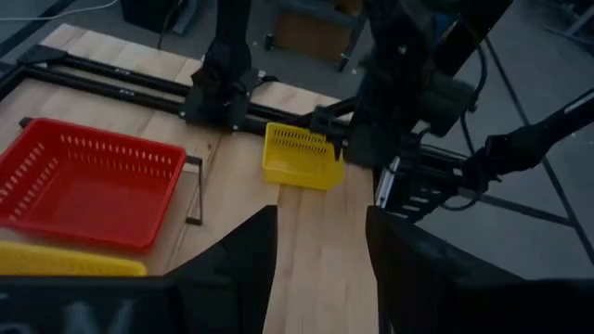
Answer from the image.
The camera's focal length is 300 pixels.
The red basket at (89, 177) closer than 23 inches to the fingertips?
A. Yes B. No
A
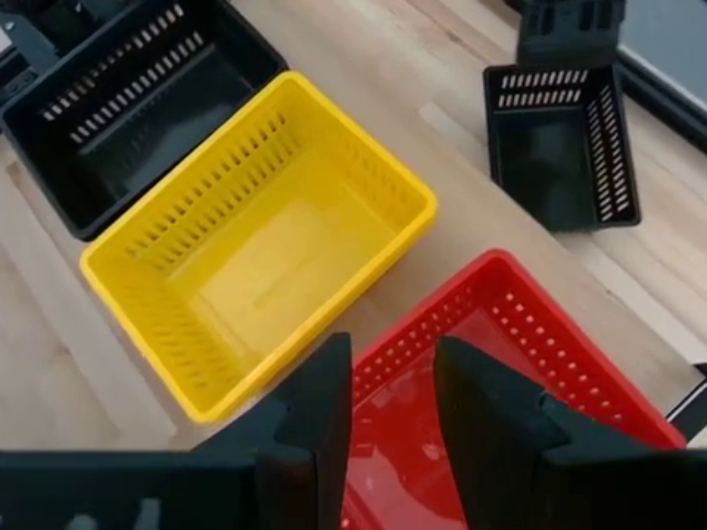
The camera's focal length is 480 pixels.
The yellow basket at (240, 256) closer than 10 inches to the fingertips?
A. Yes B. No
A
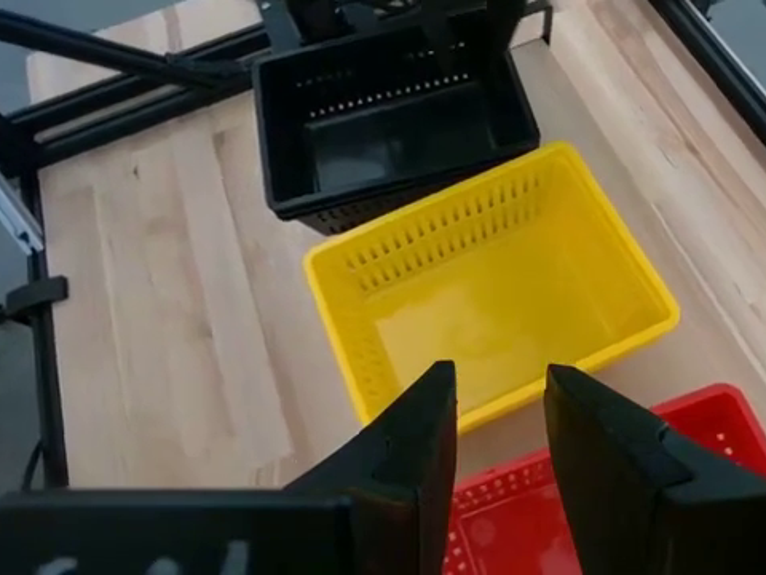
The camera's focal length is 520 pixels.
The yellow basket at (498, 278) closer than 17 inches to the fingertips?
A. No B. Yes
B
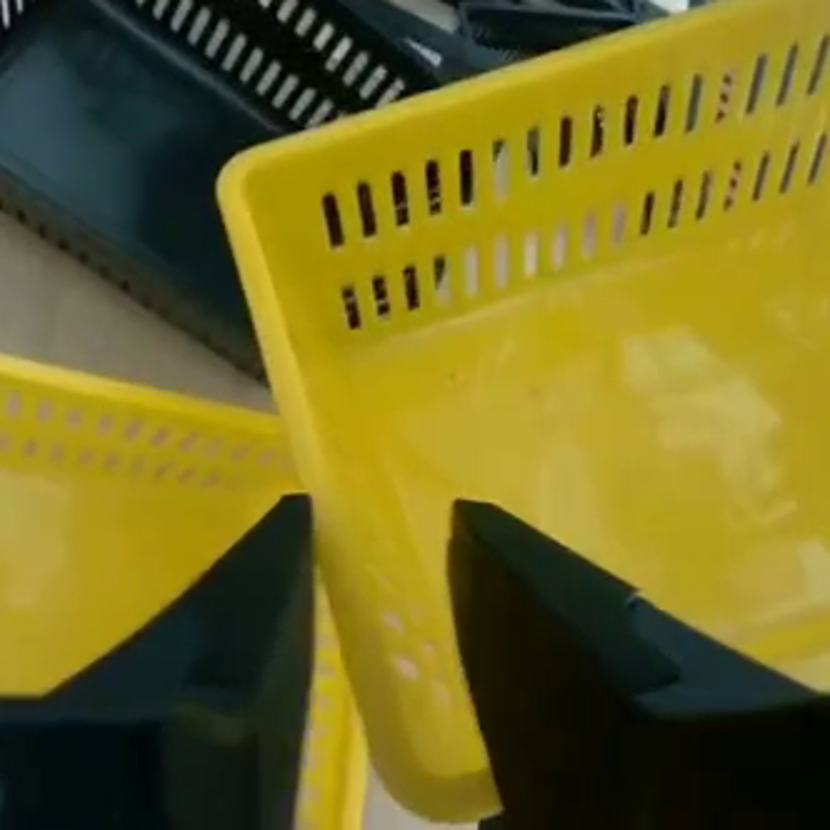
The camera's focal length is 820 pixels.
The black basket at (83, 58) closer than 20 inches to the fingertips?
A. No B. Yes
B
